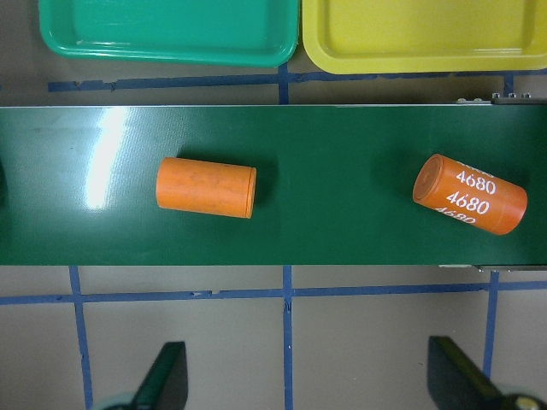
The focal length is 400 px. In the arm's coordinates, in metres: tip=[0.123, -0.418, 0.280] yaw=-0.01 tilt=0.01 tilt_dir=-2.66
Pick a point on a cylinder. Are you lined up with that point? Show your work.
Cylinder: at (450, 187)
Going straight down, the gripper lands at: (290, 239)
Error right in the image ≈ 0.132 m
Error up in the image ≈ 0.049 m
Image right, in the arm's axes = (cos(yaw), sin(yaw)) = (cos(-0.01), sin(-0.01)) = (1.000, -0.010)
Image up, in the arm's axes = (-sin(yaw), cos(yaw)) = (0.010, 1.000)
Move = error right × image right + error up × image up = 0.132 × (1.000, -0.010) + 0.049 × (0.010, 1.000) = (0.132, 0.048) m
New position = tip + move = (0.123, -0.418) + (0.132, 0.048) = (0.255, -0.370) m
Length of the move = √(0.132² + 0.048²) = 0.140 m
Lined up (within 0.02 m)? 0.140 ≥ 0.02, so no
